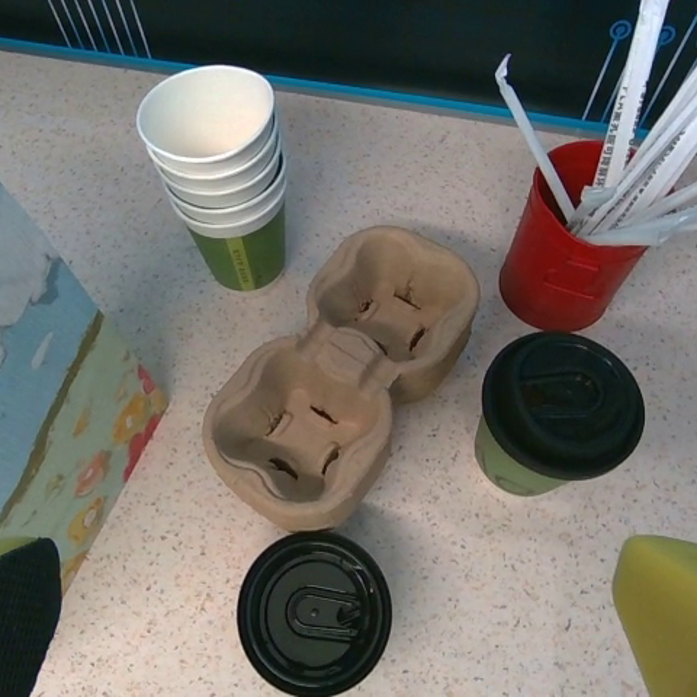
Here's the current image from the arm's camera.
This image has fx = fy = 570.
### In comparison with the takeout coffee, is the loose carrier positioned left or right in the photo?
left

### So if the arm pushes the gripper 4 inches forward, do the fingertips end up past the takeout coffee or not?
no

